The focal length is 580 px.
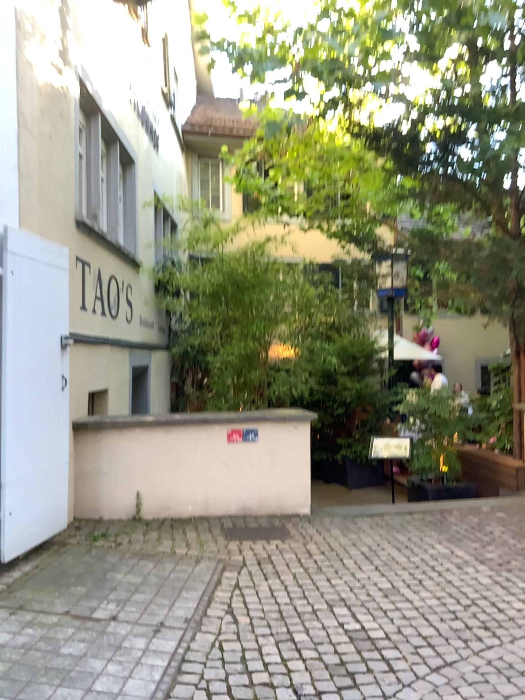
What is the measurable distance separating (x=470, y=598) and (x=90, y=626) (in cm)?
222

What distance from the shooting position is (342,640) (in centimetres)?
297

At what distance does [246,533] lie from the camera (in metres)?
4.59

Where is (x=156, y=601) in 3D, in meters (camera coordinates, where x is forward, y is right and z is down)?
(3.29, -0.59, 1.46)

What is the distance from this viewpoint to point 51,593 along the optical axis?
3326mm

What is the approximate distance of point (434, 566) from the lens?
4070mm

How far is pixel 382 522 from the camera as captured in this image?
4.97 meters

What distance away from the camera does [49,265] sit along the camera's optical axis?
384 cm

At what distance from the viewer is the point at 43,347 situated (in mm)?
3830

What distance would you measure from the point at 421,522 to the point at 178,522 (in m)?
2.04

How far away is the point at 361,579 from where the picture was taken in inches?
150

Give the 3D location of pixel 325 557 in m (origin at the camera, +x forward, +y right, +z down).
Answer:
(4.19, 0.46, 1.54)

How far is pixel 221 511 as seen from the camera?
16.2ft

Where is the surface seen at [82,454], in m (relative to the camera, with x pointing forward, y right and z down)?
(4.41, -1.35, 0.84)

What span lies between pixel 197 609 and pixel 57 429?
5.17 feet

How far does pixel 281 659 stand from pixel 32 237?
2.85 meters
